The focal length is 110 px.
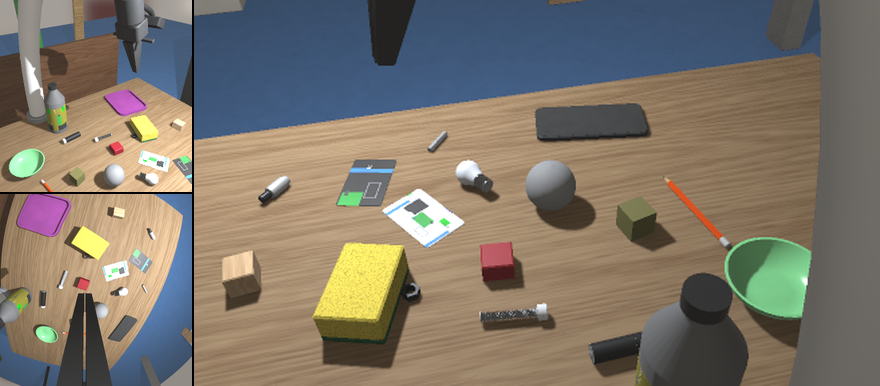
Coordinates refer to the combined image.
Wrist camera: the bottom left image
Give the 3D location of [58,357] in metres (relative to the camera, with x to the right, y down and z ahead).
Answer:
(-0.203, 0.374, 0.525)

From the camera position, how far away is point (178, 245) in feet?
3.697

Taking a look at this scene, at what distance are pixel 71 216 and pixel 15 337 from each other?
1.992 ft

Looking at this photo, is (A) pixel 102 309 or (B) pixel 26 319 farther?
(B) pixel 26 319

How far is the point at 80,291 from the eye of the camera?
393 millimetres

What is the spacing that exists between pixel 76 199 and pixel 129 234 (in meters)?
0.206

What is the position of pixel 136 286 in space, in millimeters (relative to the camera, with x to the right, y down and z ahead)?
(152, -14, 408)

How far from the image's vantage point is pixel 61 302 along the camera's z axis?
0.401 meters

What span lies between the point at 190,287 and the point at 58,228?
1.979 m

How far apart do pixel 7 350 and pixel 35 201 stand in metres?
2.498

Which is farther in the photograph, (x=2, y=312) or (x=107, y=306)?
(x=107, y=306)

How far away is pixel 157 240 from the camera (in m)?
0.350

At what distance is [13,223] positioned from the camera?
0.271 meters

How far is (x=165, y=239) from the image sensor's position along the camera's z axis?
349mm

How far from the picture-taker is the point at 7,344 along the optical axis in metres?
1.469

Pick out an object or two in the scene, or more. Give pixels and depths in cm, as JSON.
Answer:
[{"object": "bottle", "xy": [13, 306], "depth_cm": 25.6}, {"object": "bulb", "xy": [121, 292], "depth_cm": 38.3}, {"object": "block", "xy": [83, 283], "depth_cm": 36.0}, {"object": "bolt", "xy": [63, 280], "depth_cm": 35.8}, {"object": "nut", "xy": [87, 257], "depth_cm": 34.3}, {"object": "card", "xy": [115, 271], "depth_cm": 37.7}]

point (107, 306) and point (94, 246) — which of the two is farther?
point (107, 306)

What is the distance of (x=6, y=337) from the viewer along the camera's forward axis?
139.7 cm
